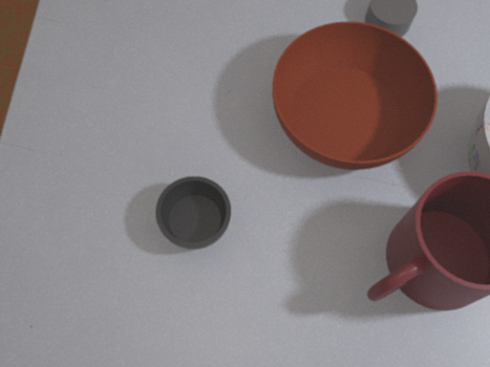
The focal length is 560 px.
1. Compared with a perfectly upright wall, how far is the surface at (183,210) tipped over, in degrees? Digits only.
90
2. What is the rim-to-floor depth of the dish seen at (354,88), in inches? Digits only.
1.6
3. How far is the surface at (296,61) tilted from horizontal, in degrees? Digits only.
66
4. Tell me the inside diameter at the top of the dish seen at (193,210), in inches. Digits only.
2.0
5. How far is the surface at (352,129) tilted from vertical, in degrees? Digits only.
90
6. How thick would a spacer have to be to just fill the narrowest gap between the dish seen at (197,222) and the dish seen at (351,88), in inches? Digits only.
2.6
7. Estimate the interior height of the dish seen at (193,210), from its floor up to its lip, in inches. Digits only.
0.8
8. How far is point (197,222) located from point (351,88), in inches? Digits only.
7.2
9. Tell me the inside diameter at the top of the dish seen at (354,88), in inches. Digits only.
5.0
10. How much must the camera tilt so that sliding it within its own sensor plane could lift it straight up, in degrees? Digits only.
67
